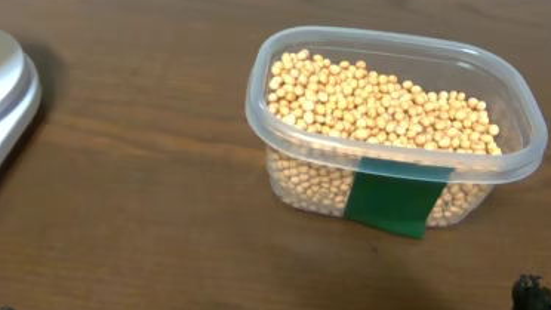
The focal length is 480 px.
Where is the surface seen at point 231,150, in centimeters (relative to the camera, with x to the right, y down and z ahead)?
(-3.1, -0.3, 33.5)

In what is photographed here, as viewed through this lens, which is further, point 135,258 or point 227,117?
point 227,117

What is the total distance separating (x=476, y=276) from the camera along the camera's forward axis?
0.277 metres

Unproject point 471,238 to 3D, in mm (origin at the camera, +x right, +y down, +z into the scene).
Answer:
(120, 51, 297)

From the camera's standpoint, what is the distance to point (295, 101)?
280mm

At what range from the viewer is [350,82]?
30.8cm

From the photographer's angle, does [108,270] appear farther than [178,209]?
No

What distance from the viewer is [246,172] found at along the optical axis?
320 millimetres

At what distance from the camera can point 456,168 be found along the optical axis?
9.20 inches

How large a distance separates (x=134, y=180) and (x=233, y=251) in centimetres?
8.4

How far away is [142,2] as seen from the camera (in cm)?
47.9

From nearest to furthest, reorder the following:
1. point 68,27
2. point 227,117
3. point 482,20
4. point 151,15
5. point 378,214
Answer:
point 378,214 → point 227,117 → point 68,27 → point 151,15 → point 482,20

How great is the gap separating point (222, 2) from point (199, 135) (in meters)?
0.205

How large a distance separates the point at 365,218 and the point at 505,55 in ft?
0.892

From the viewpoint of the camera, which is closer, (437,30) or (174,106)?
(174,106)

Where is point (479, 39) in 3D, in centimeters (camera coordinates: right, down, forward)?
(19.7, -11.2, 48.0)

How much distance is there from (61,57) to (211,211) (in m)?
0.212

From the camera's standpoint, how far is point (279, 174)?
277mm

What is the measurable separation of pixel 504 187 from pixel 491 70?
82mm

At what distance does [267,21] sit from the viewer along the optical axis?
47.2 cm

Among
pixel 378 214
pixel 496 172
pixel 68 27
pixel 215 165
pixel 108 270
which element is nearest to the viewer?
pixel 496 172

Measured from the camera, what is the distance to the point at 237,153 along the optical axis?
33.3 cm

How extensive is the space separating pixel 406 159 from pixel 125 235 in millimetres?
162
